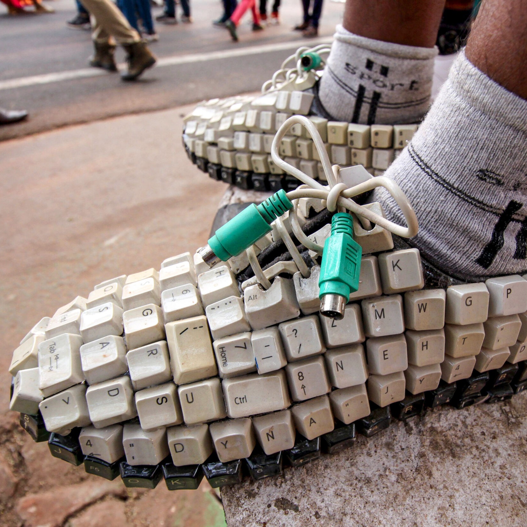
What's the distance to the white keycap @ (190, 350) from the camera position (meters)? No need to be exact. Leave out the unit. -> 0.26
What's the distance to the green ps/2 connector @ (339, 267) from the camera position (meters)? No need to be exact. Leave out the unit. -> 0.22
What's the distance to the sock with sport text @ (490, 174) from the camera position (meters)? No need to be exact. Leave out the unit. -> 0.26
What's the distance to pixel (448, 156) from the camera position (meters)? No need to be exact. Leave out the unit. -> 0.27
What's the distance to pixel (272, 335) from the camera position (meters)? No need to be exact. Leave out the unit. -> 0.26
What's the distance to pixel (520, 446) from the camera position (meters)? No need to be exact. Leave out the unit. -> 0.31
